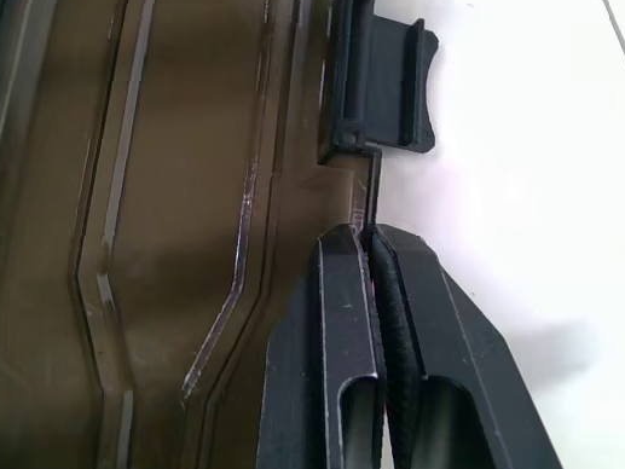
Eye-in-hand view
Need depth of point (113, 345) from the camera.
The depth is 9.2 centimetres.
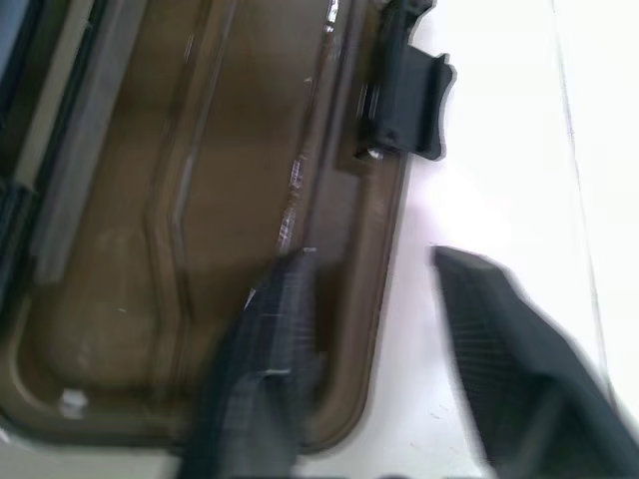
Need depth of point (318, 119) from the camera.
The depth is 12.2 centimetres.
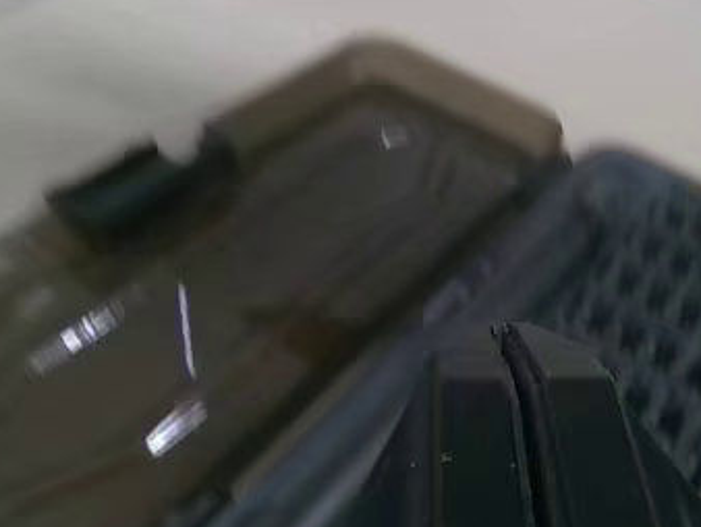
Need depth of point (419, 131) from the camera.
The depth is 24.0 centimetres.
